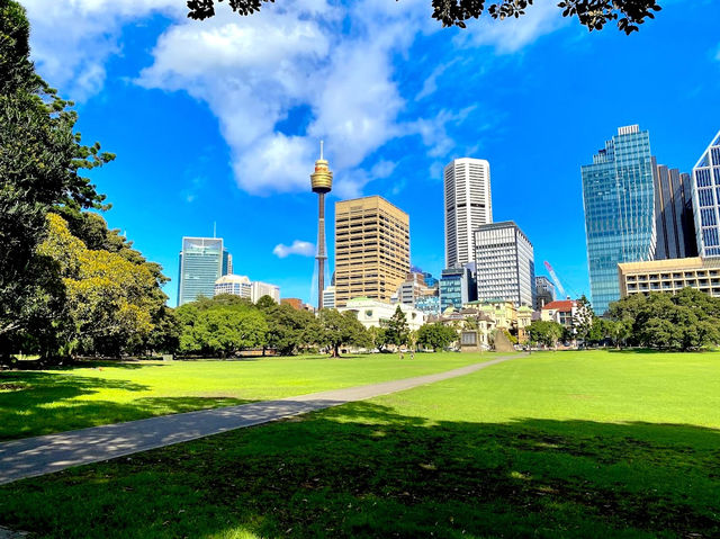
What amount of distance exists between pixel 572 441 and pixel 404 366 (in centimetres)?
3990

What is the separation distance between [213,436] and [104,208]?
36320 mm

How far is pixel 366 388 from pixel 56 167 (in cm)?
1827

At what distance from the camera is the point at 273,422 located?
42.2 ft

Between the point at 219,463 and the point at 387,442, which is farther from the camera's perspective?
the point at 387,442

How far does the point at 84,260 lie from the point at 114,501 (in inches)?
1536

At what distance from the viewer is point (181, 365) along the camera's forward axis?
5725 centimetres

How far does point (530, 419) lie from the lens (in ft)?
47.4

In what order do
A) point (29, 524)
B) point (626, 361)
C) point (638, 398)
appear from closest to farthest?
point (29, 524) < point (638, 398) < point (626, 361)

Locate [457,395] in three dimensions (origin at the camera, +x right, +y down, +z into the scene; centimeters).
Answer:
(457, 591, 2091)

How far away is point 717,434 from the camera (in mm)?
11805

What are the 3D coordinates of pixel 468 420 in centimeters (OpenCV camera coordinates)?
(338, 469, 1387)

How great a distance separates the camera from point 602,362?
55.8 metres

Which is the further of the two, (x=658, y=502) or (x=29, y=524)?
(x=658, y=502)

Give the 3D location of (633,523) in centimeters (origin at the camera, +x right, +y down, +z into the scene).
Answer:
(350, 325, 569)

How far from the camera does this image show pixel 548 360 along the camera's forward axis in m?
65.2

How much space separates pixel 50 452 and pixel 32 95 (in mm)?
21480

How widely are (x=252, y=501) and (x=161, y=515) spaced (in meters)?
1.17

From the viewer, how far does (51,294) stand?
27531mm

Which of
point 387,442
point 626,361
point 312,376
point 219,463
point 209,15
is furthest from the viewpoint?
point 626,361

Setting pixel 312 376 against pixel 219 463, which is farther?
pixel 312 376

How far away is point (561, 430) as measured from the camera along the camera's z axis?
40.6 ft

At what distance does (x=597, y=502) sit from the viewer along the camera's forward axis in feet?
21.3
